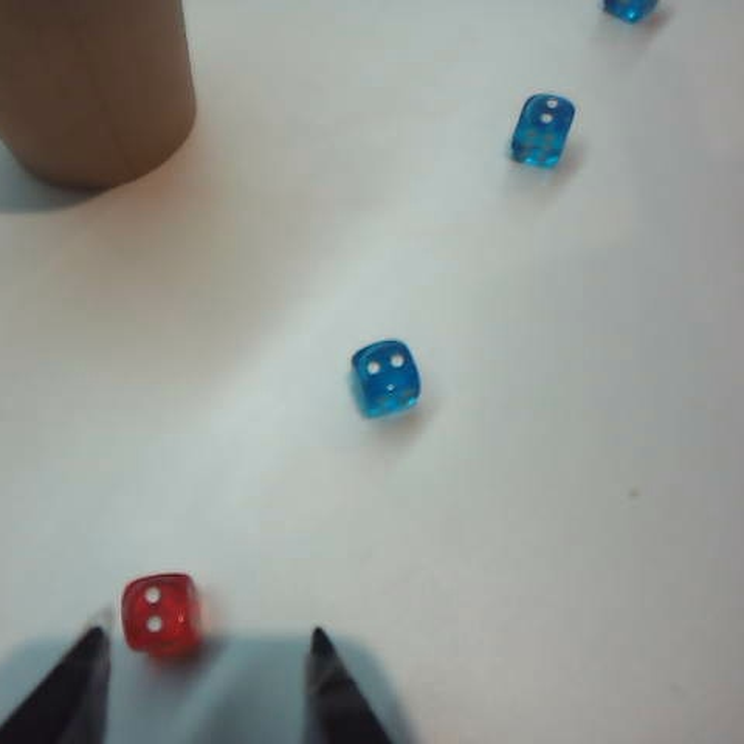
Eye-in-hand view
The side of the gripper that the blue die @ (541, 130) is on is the right.
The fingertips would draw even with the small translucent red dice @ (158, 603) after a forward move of 2.2 centimeters.
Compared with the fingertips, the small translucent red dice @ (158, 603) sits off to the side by 1.1 centimeters left.
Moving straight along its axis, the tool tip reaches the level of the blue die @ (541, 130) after 10.3 centimeters.
